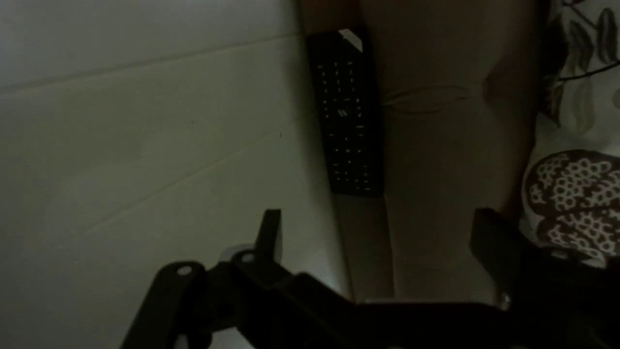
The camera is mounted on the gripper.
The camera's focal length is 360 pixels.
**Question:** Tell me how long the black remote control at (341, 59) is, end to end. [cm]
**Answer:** 15.8 cm.

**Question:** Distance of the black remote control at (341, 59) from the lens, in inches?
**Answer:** Estimated at 12.1 in.

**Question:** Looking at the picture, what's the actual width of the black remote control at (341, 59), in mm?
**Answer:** About 58 mm, judging by the image.

